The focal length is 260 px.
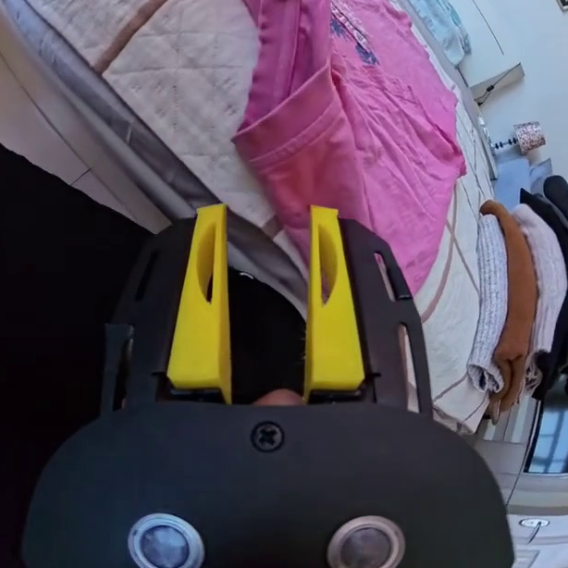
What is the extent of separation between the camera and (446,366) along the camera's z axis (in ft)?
0.968

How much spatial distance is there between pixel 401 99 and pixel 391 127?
0.074 metres

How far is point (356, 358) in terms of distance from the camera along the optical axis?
0.228ft

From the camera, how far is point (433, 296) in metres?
0.246

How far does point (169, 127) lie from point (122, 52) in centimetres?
6.8

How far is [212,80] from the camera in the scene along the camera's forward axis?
12.7 centimetres

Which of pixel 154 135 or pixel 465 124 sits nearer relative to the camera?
pixel 154 135

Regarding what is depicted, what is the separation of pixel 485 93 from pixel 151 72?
2.269 meters

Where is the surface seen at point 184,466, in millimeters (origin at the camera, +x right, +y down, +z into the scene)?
(-20, 39, 45)

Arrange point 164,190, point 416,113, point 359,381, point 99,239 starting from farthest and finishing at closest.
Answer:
point 416,113 > point 164,190 > point 99,239 > point 359,381

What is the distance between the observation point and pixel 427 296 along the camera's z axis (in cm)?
24.2

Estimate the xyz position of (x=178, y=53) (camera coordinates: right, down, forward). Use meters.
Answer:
(-0.068, -0.144, 0.113)

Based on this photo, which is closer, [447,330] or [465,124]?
[447,330]

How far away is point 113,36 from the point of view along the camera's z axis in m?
0.097

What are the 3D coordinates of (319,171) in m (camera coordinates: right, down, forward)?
(0.022, -0.068, 0.148)

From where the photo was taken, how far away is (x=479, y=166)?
57.4cm

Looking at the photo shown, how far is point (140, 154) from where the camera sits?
0.547 feet

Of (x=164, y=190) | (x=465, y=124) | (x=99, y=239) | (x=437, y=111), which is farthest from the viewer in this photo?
(x=465, y=124)

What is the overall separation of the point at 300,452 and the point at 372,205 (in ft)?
0.546

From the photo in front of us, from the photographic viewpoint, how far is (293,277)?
0.193 metres

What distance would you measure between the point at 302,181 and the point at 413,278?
0.435 ft

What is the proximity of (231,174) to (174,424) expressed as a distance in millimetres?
153

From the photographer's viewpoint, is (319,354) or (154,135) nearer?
(319,354)
